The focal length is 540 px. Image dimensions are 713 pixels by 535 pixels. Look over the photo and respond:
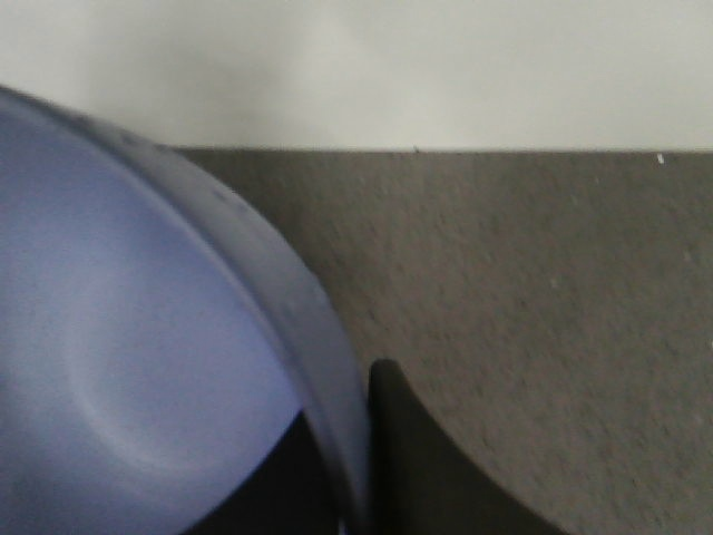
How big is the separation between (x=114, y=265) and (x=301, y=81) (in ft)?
0.96

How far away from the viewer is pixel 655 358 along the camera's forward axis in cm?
38.0

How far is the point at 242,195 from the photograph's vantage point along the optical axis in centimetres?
45.0

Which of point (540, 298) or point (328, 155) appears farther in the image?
point (328, 155)

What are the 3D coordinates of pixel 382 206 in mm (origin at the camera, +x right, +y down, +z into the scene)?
(18, -40, 438)

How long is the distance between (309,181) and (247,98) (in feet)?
0.26

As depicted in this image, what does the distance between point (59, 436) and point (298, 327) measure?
4.15 inches

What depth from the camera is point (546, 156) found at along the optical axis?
0.45 m

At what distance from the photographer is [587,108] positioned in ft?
1.41

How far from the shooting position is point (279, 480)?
7.3 centimetres

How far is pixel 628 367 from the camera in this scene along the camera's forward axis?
1.243ft

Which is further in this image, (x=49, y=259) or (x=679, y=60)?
(x=679, y=60)

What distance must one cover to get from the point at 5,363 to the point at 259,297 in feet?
0.36

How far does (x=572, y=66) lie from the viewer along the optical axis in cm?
38.9

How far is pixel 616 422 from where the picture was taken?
0.36 m

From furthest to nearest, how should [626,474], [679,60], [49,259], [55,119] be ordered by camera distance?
[679,60] → [626,474] → [49,259] → [55,119]

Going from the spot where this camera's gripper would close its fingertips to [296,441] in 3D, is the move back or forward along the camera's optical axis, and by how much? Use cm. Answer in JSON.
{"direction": "back", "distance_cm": 3.4}

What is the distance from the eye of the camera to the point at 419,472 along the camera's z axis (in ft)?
0.24

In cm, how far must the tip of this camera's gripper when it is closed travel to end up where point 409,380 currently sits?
27.3

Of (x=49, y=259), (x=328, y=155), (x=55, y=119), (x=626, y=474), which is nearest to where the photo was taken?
(x=55, y=119)

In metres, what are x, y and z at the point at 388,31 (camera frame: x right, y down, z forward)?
(0.018, -0.148, 0.363)

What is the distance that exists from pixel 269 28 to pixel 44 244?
26.7cm

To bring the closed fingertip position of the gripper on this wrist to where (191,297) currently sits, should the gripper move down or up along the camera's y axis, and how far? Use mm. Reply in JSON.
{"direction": "up", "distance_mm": 21}

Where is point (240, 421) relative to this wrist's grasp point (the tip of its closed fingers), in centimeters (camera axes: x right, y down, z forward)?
(-3.1, 1.0, 2.2)

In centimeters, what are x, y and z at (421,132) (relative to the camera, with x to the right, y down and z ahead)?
(5.0, -10.2, 45.1)

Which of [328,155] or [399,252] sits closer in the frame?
[399,252]

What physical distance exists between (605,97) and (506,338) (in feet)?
0.65
